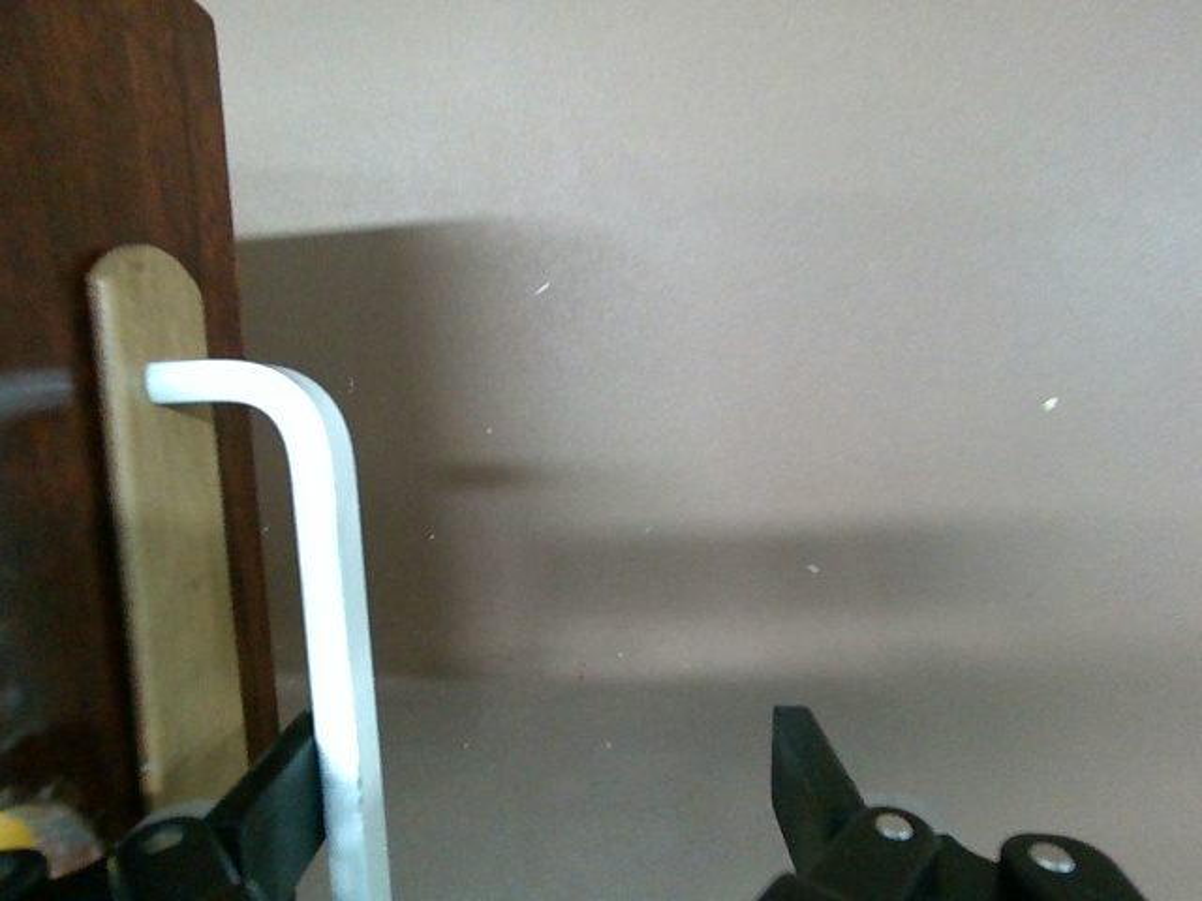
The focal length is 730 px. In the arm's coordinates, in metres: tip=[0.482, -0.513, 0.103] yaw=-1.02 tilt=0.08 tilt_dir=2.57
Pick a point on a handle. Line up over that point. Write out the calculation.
Handle: at (320, 620)
Spot straight below the gripper: (600, 587)
Error right in the picture ≈ -0.039 m
Error up in the picture ≈ 0.037 m (measured in the arm's xy plane; from this camera angle, the point appears below the landing spot)
Picture right, in the arm's axes = (cos(yaw), sin(yaw)) = (cos(-1.02), sin(-1.02)) = (0.523, -0.852)
Picture up, in the arm's axes = (-sin(yaw), cos(yaw)) = (0.852, 0.523)
Move = error right × picture right + error up × picture up = -0.039 × (0.523, -0.852) + 0.037 × (0.852, 0.523) = (0.011, 0.053) m
Goal = tip + move = (0.482, -0.513) + (0.011, 0.053) = (0.493, -0.460) m
Length of the move = √(0.011² + 0.053²) = 0.054 m
Already lined up (within 0.02 m)? 0.054 ≥ 0.02, so no
